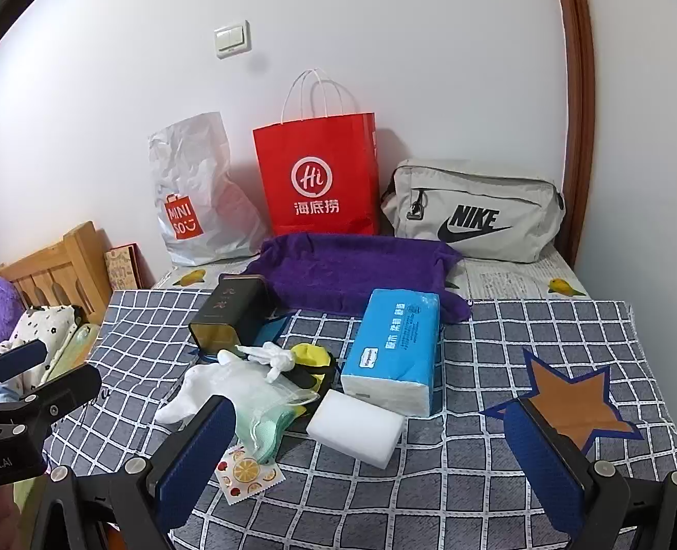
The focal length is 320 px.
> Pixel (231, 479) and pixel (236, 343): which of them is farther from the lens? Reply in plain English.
Of pixel (231, 479) and pixel (236, 343), the one with the larger depth is pixel (236, 343).
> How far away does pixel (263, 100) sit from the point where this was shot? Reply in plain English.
Pixel (263, 100) sits 65.9 centimetres from the camera.
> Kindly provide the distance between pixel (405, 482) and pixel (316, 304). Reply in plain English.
Pixel (405, 482) and pixel (316, 304) sit about 29.8 centimetres from each other.
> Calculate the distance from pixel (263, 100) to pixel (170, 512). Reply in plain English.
distance from pixel (263, 100) to pixel (170, 512) is roughly 78.1 centimetres
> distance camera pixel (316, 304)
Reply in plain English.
Measured from the camera, pixel (316, 304) is 47.6 centimetres away.
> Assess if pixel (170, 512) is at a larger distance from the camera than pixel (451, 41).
Nope.
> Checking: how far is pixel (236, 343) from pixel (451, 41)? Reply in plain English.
Straight-line distance, pixel (236, 343) to pixel (451, 41): 73.1 centimetres.
